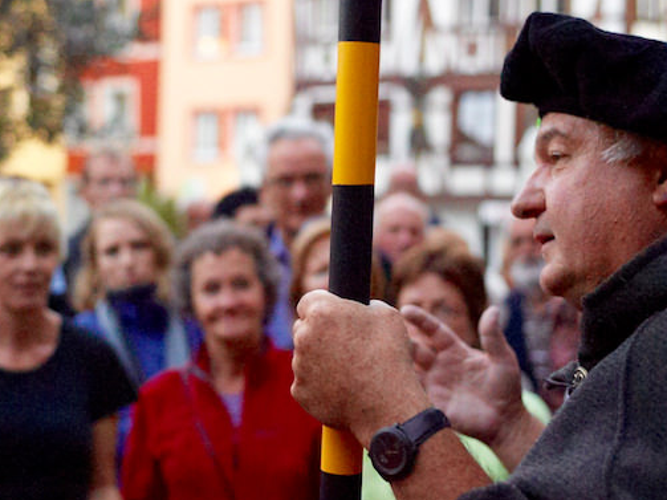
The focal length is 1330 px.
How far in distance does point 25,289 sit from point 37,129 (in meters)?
10.5

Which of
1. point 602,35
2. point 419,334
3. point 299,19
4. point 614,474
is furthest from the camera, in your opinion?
point 299,19

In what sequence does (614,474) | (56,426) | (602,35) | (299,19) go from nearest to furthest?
1. (614,474)
2. (602,35)
3. (56,426)
4. (299,19)

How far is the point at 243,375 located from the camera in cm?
412

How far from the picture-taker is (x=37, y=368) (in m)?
4.02

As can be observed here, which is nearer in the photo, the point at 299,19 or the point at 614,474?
the point at 614,474

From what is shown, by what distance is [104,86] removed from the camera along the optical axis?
32.8 m

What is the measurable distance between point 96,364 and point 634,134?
2.62m

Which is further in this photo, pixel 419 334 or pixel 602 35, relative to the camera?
pixel 419 334

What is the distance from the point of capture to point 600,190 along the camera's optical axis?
184 centimetres

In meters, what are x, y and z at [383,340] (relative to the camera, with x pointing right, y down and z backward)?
(0.07, 0.12, -1.86)

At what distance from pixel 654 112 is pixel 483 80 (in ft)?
85.1

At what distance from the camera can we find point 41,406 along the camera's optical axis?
393 cm

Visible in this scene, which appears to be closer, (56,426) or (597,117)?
(597,117)

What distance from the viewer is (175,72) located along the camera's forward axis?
31.7 meters

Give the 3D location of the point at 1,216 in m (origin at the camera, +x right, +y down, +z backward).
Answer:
(-1.06, -0.11, -4.21)

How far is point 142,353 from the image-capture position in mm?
5070

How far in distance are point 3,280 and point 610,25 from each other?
22.1 metres

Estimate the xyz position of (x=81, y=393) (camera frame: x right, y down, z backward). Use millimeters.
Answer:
(-768, 438, -4033)

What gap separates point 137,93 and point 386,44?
7.18 m

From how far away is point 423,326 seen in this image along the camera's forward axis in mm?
2585

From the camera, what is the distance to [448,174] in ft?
90.9

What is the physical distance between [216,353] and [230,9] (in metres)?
27.3
